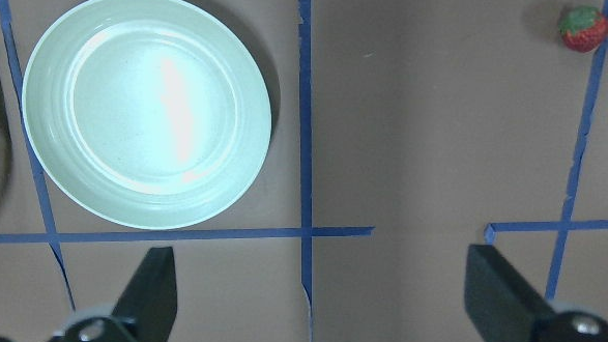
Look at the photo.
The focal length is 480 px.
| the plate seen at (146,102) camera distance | 399 millimeters |
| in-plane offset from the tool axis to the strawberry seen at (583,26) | right 204 millimeters / up 79 millimeters |
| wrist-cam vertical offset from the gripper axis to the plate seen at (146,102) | up 19 millimeters |
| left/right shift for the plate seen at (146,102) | left 131 millimeters |
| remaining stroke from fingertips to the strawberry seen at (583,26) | 222 millimeters |
